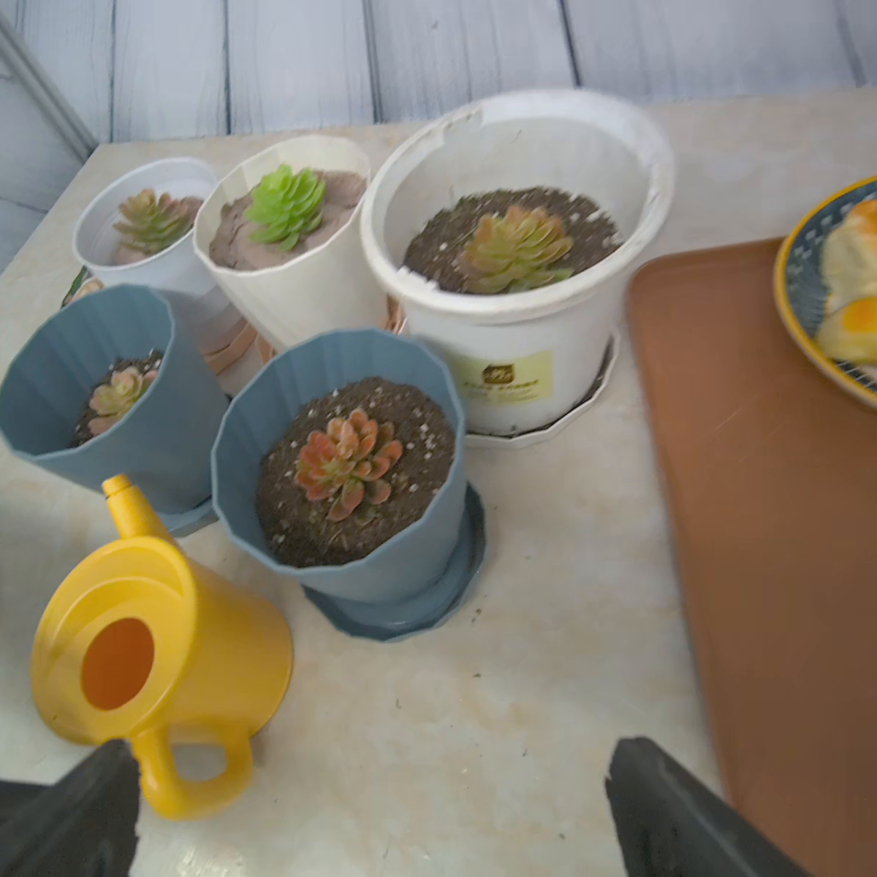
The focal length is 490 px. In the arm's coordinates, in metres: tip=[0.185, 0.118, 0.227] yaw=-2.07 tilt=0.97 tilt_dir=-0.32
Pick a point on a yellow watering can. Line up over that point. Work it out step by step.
Yellow watering can: pixel (161, 652)
Going straight down, the gripper lands at: (478, 748)
Offset right in the image ≈ -0.135 m
Offset up in the image ≈ 0.037 m
Image right, in the arm's axes = (cos(yaw), sin(yaw)) = (cos(-2.07), sin(-2.07)) = (-0.479, -0.878)
Image up, in the arm's axes = (-sin(yaw), cos(yaw)) = (0.878, -0.479)
Move = offset right × image right + offset up × image up = -0.135 × (-0.479, -0.878) + 0.037 × (0.878, -0.479) = (0.097, 0.101) m
New position = tip + move = (0.185, 0.118) + (0.097, 0.101) = (0.282, 0.219) m
Distance to move = √(0.097² + 0.101²) = 0.140 m
Lined up before moving (within 0.02 m)? 0.140 ≥ 0.02, so no
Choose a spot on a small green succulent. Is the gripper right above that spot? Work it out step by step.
Small green succulent: pixel (288, 196)
Going straight down, the gripper lands at: (478, 748)
Offset right in the image ≈ -0.090 m
Offset up in the image ≈ 0.310 m
Image right, in the arm's axes = (cos(yaw), sin(yaw)) = (cos(-2.07), sin(-2.07)) = (-0.479, -0.878)
Image up, in the arm's axes = (-sin(yaw), cos(yaw)) = (0.878, -0.479)
Move = offset right × image right + offset up × image up = -0.090 × (-0.479, -0.878) + 0.310 × (0.878, -0.479) = (0.315, -0.069) m
New position = tip + move = (0.185, 0.118) + (0.315, -0.069) = (0.500, 0.049) m
Distance to move = √(0.315² + (-0.069)²) = 0.322 m
Lined up (within 0.02 m)? 0.322 ≥ 0.02, so no
